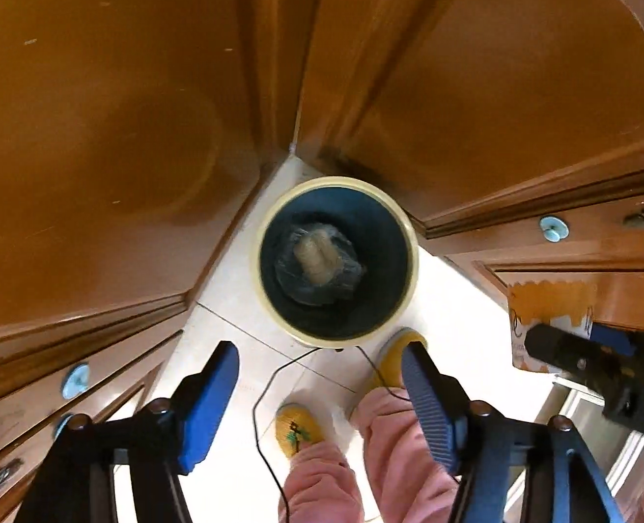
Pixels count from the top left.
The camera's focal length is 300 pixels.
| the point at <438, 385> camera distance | 3.3 inches. |
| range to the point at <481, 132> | 9.6 inches. |
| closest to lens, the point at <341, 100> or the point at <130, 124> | The point at <130, 124>. |
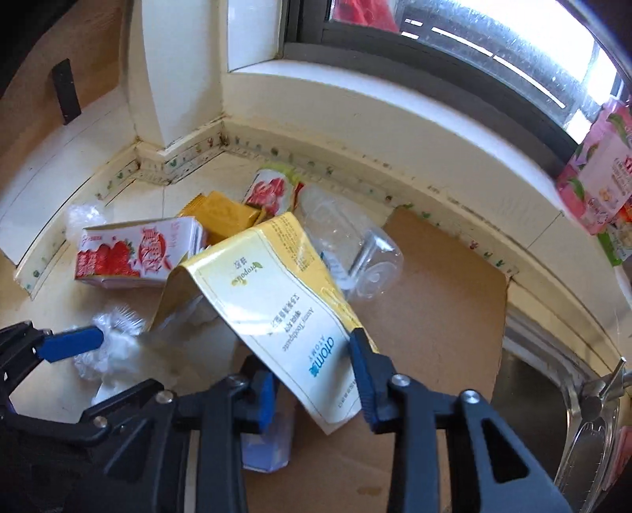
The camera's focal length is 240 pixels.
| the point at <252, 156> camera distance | 11.5 inches. |
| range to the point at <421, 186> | 9.2 inches. |
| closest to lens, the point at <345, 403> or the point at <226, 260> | The point at <226, 260>. |
